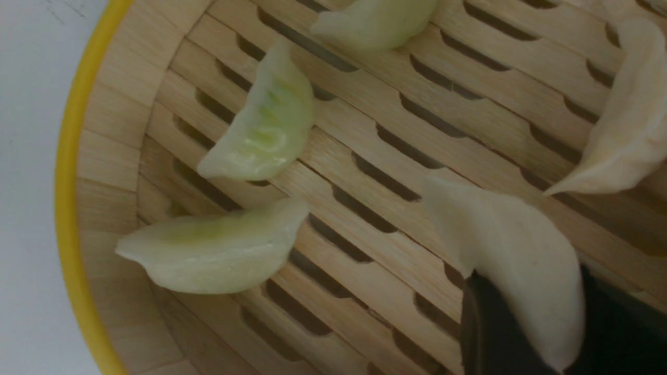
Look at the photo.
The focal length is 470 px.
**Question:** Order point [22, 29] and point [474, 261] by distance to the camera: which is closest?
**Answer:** Point [474, 261]

